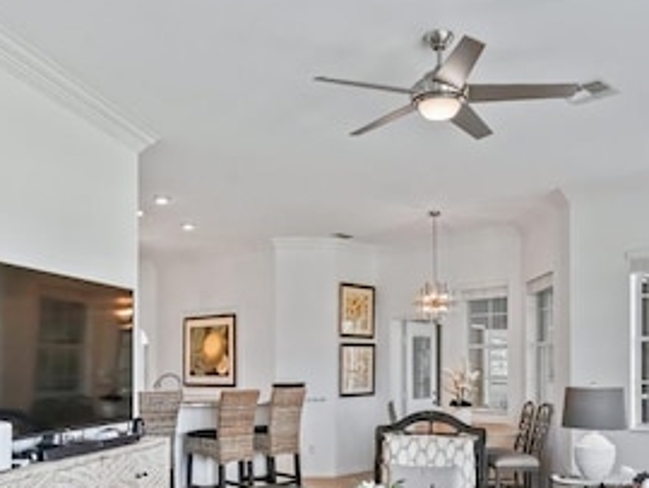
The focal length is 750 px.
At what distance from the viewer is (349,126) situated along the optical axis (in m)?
5.04

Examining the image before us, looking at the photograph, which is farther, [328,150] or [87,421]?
[328,150]

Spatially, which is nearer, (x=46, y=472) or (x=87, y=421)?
(x=46, y=472)

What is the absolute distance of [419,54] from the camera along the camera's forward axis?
389 cm

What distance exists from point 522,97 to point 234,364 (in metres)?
6.54

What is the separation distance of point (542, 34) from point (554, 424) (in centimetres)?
424

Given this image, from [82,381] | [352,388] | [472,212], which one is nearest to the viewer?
[82,381]

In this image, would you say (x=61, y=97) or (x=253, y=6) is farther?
(x=61, y=97)

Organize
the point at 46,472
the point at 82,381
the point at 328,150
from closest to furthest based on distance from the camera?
the point at 46,472 → the point at 82,381 → the point at 328,150

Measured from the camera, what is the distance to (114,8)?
11.4 ft

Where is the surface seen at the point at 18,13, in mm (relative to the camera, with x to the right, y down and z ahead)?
(-1344, -980, 3523)

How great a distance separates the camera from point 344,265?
9.23 meters

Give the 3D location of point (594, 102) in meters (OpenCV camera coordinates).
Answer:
(1.60, -0.80, 4.59)

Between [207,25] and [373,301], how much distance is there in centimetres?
625

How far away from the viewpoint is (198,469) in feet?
21.0

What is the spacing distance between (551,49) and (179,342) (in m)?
7.15

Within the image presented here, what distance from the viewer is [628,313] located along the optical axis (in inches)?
244

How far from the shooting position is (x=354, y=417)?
9033mm

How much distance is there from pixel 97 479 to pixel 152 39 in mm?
2148

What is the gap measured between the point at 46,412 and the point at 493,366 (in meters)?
6.08

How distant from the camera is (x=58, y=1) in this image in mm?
3429

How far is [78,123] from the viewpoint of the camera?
4568mm

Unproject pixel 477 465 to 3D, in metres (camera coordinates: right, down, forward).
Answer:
(0.97, 1.41, 4.57)
